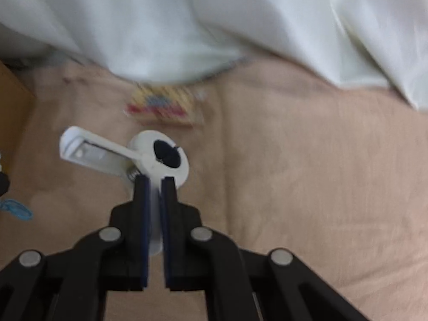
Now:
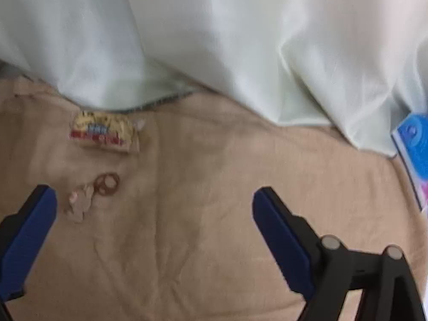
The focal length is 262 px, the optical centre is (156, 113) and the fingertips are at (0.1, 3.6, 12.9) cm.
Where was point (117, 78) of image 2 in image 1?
[171, 51]
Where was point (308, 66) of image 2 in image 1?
[361, 22]
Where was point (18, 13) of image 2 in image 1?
out of view
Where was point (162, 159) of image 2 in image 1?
[227, 129]
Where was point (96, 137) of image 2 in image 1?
[157, 111]
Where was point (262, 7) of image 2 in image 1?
out of view
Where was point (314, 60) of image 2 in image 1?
[367, 15]
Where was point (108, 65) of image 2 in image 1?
[161, 38]
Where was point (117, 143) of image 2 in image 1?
[180, 115]
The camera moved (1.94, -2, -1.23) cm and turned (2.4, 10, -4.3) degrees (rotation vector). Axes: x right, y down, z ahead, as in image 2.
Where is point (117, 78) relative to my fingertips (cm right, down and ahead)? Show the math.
Same point in image 1: (171, 51)
Lens distortion: small
Without the rotation = (171, 51) rotated by (-2.4, -10, 4.3) degrees = (129, 62)
Parallax in y = 62 - 78 = -16 px
Pixels from centre = 62 - 113 = -51 px
Depth = (focal length * move down - pixels from centre * move ahead) / parallax = (262 * (-2) - (-51) * (-1.23)) / (-16) = (-524 - 62.73) / (-16) = -586.73 / (-16) = 36.7 cm
Right of the camera: about -5.6 cm
Down from the camera: about -5.1 cm
Offset = (right, down, depth) - fingertips = (-5.6, -5.1, 36.7) - (0.1, 3.6, 12.9) = (-5.7, -8.7, 23.8) cm
If I closed now, would that point be between the fingertips? no
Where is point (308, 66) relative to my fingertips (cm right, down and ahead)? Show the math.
Same point in image 1: (361, 22)
Lens distortion: too large to triangulate
Depth by eye: about 26.2 cm
Right of the camera: about 17.5 cm
Down from the camera: about -5.5 cm
Offset = (right, down, depth) - fingertips = (17.5, -5.5, 26.2) - (0.1, 3.6, 12.9) = (17.4, -9.1, 13.3) cm
If I closed now, would that point be between the fingertips? no
